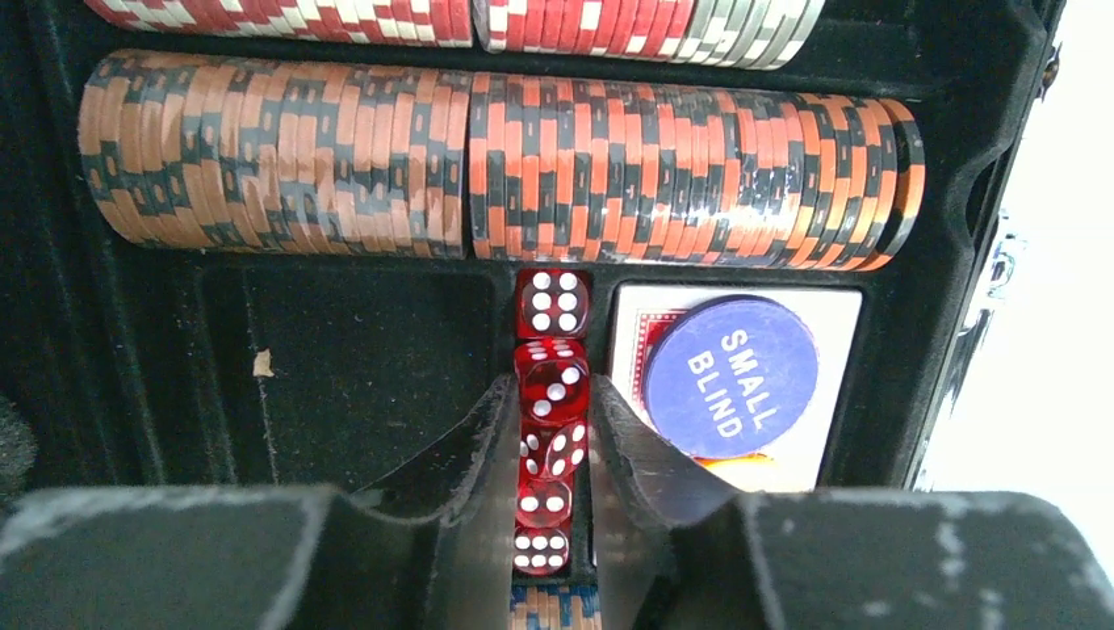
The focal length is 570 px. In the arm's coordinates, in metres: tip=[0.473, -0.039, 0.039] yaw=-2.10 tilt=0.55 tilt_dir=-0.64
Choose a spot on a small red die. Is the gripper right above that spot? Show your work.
Small red die: at (539, 541)
Spot straight below the gripper: (554, 384)
Offset right in the picture ≈ -0.005 m
Offset up in the picture ≈ -0.051 m
Picture right, in the arm's axes = (cos(yaw), sin(yaw)) = (cos(-2.10), sin(-2.10)) = (-0.505, -0.863)
Picture up, in the arm's axes = (-sin(yaw), cos(yaw)) = (0.863, -0.505)
Move = offset right × picture right + offset up × picture up = -0.005 × (-0.505, -0.863) + (-0.051) × (0.863, -0.505) = (-0.041, 0.030) m
Goal = tip + move = (0.473, -0.039) + (-0.041, 0.030) = (0.432, -0.009) m
Distance to move = √((-0.041)² + 0.030²) = 0.051 m
Lined up (within 0.02 m)? 0.051 ≥ 0.02, so no
